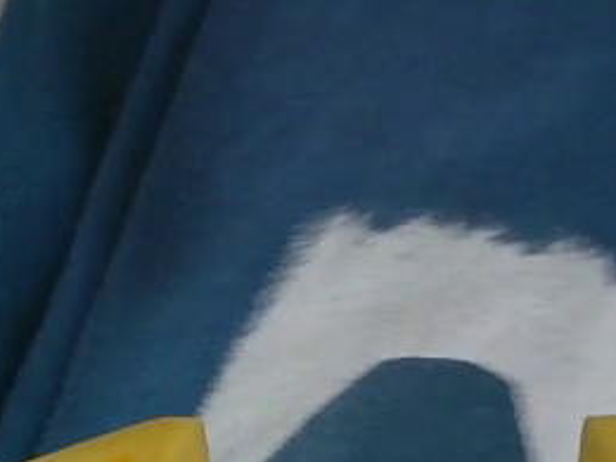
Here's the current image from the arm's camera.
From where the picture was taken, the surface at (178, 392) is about 5.4 inches away.
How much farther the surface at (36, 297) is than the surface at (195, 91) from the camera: 0.8 inches.
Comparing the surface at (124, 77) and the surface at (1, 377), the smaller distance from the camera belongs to the surface at (124, 77).
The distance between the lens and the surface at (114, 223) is 5.0 inches.
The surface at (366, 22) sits 4.6 inches from the camera.
